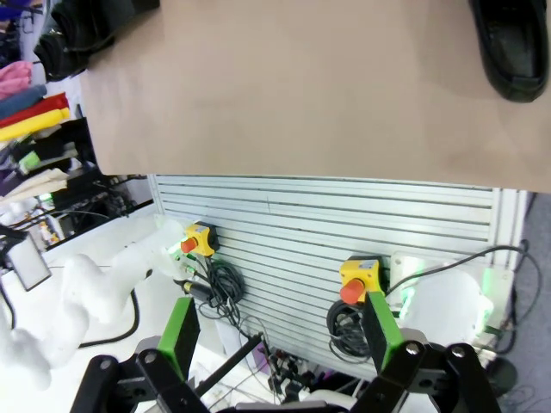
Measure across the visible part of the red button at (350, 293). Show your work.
Physical size: about 5.0 cm
Endpoints: (343, 301), (362, 282)
Size in the image = sqrt((362 - 343)^2 + (301 - 282)^2) = 27 px
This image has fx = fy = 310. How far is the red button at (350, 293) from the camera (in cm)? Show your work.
Distance from the camera = focal length * physical size / size in the image = 310 * 5.0 / 27 = 57.4 cm
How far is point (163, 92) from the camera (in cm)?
58.9
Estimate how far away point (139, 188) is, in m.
2.834
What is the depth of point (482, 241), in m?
0.456
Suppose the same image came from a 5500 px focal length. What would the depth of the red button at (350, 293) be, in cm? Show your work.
Distance from the camera = focal length * physical size / size in the image = 5500 * 5.0 / 27 = 1018.5 cm
